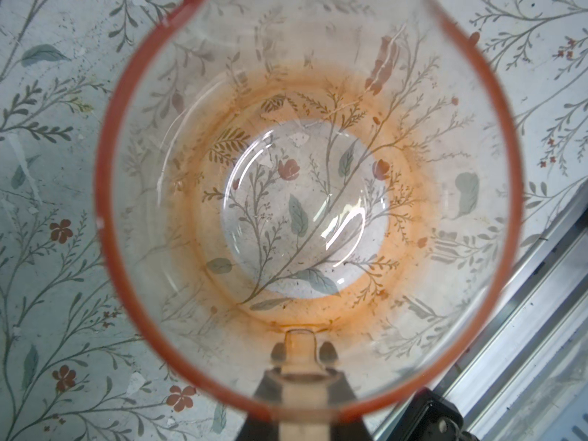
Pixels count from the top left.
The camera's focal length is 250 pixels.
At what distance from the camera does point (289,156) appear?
Point (289,156) appears at a camera distance of 6.1 in.
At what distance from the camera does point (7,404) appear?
Point (7,404) appears at a camera distance of 6.4 in.
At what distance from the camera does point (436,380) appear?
Point (436,380) appears at a camera distance of 6.5 in.
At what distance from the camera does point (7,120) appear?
Point (7,120) appears at a camera distance of 6.0 in.
